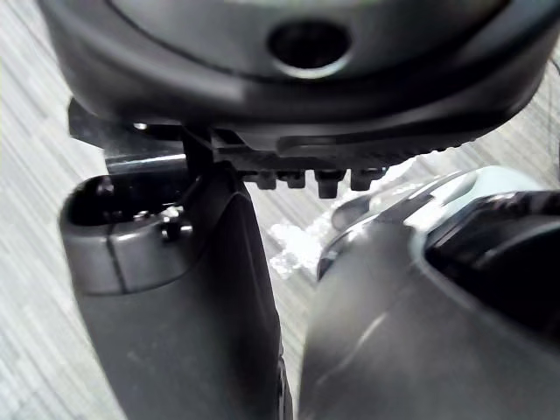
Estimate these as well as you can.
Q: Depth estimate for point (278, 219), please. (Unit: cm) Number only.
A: 62.9
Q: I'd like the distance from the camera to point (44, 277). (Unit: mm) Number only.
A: 732
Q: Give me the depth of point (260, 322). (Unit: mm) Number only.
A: 74
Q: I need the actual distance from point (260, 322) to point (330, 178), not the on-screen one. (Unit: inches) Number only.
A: 2.3
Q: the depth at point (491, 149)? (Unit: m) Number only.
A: 0.585
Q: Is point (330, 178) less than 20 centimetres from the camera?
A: yes
